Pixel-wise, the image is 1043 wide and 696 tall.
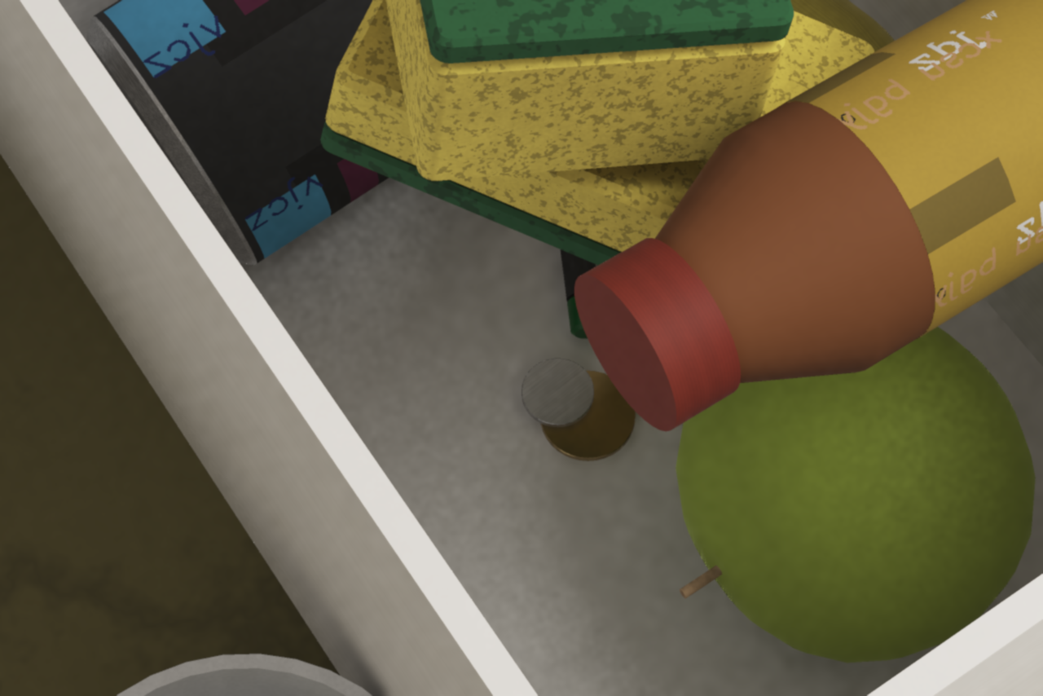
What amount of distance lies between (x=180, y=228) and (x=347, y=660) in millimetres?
177

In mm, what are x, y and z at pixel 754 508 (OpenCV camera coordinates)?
(51, 35, 442)

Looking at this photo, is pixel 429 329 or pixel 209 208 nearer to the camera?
pixel 209 208

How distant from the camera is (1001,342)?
1.750ft

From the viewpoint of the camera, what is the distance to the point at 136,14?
0.494 m

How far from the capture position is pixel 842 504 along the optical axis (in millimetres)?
433

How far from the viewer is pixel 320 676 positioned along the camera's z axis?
41.5cm

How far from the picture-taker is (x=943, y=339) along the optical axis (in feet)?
1.498

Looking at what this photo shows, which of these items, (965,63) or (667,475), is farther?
(667,475)

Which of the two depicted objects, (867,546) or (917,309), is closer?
(917,309)

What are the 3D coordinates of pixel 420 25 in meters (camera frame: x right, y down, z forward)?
(-0.017, -0.054, 0.342)

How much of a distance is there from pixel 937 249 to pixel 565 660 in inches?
7.81

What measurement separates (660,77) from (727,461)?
0.126 m

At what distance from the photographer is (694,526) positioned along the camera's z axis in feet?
1.533

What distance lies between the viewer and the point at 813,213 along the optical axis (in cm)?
32.8

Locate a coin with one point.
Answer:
(557, 392)

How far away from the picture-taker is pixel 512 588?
0.507 m

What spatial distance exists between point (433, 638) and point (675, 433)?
0.233m
